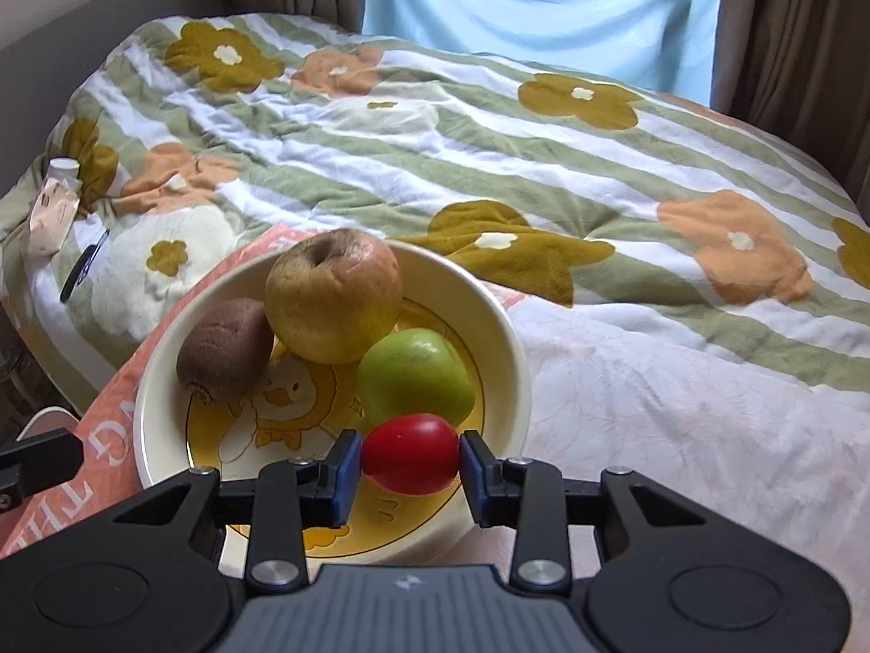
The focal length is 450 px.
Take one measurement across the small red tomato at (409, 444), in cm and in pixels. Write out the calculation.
Actual size ≈ 2.6 cm
Edge pixels: (408, 415), (411, 496)
Size in the image = √((411 − 408)² + (496 − 415)²) = 81 px
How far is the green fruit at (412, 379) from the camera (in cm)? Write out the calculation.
Actual size ≈ 5.2 cm
Edge pixels: (356, 382), (473, 376)
Size in the image = √((473 − 356)² + (382 − 376)²) = 117 px
Distance from the camera = focal length × actual size ÷ size in the image = 450 × 5.2 ÷ 117 = 20.0 cm
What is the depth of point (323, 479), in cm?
10.5
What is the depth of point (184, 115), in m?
0.828
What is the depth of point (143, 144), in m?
0.759
